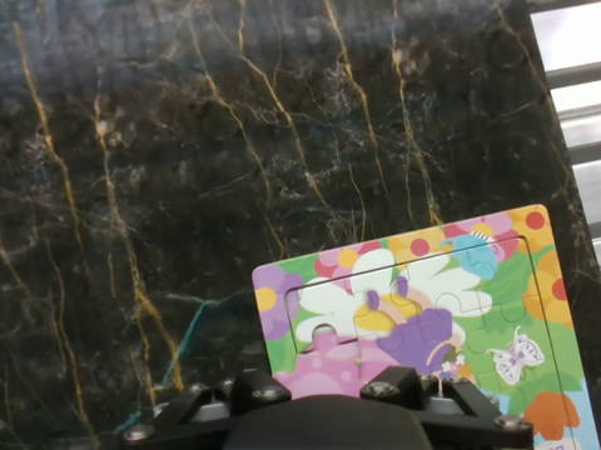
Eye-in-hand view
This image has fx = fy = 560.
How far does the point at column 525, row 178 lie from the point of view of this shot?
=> 276 millimeters
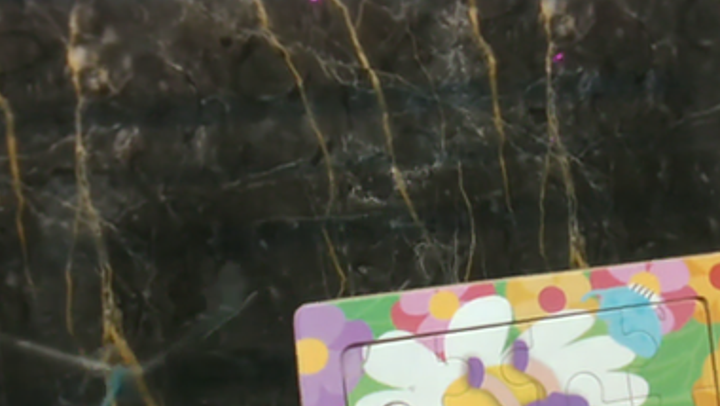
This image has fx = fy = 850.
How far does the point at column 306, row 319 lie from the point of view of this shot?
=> 264 millimeters
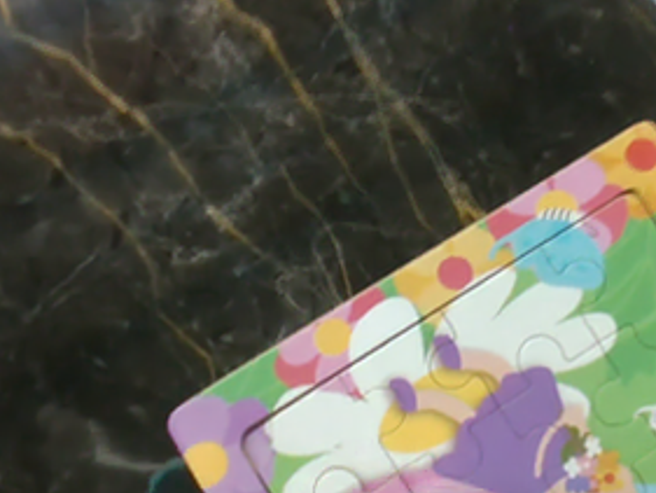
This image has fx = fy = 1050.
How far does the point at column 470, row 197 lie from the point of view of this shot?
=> 276 millimeters
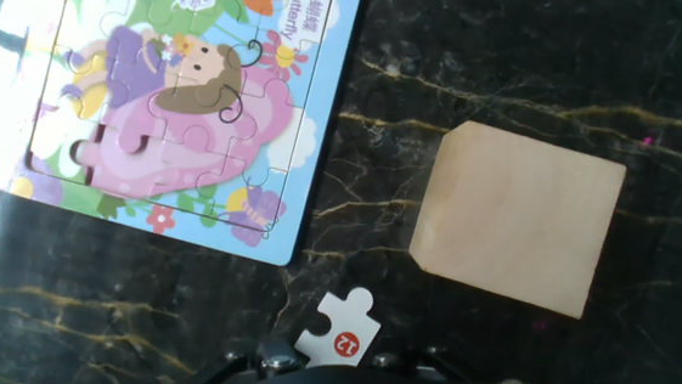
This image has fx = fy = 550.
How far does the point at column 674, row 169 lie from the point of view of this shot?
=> 257 millimeters
